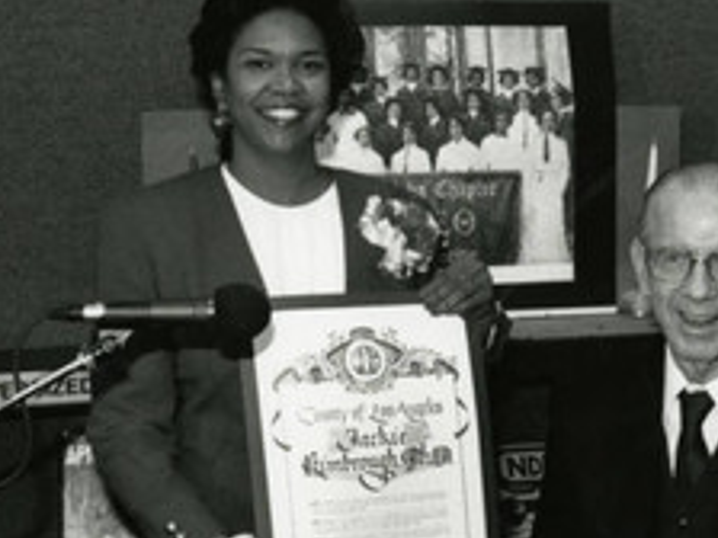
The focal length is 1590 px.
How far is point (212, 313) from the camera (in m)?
1.89
